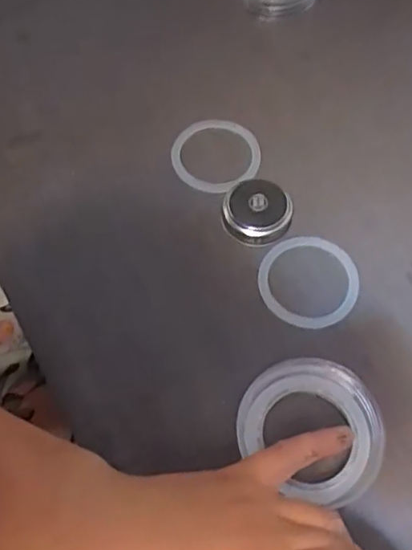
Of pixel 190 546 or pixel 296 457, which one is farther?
pixel 296 457

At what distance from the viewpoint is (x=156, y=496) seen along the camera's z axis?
9.99 inches

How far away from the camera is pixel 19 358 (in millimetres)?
483

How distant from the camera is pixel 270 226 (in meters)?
0.369

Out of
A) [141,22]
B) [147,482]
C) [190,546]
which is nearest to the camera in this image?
[190,546]

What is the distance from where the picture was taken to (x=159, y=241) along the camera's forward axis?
0.371 metres

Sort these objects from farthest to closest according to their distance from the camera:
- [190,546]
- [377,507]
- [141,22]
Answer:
[141,22], [377,507], [190,546]

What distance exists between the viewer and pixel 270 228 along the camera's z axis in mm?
369

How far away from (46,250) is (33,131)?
0.097 metres

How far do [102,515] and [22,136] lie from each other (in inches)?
10.67

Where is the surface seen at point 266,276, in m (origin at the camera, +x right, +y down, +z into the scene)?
(0.036, 0.001, 0.362)

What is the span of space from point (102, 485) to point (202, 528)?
44 mm

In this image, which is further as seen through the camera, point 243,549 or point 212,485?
point 212,485

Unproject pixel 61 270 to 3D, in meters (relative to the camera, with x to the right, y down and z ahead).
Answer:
(-0.085, -0.003, 0.358)

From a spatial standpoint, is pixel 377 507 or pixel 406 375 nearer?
pixel 377 507

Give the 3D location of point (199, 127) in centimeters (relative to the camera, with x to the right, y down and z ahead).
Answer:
(-0.4, -10.1, 40.9)

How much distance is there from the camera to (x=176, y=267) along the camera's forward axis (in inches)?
14.34

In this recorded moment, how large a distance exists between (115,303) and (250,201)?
102mm

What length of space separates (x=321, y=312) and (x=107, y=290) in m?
0.124

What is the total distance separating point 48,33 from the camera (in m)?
0.475

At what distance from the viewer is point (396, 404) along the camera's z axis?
1.081 ft

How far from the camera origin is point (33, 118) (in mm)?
408

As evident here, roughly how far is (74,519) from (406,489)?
168 mm
